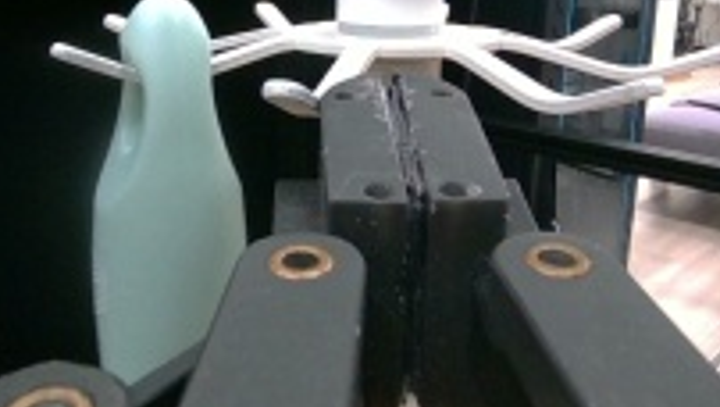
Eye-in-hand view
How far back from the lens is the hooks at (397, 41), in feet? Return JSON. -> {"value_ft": 0.4}
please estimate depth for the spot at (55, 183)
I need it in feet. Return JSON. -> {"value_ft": 4.0}
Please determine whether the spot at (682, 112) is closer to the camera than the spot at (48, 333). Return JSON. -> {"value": false}
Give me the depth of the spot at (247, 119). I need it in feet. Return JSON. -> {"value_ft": 4.8}
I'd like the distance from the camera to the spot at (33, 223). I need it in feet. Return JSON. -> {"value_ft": 4.0}
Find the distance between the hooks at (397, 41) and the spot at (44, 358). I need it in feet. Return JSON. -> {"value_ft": 4.3}
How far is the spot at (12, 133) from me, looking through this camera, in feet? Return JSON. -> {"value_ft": 3.8}
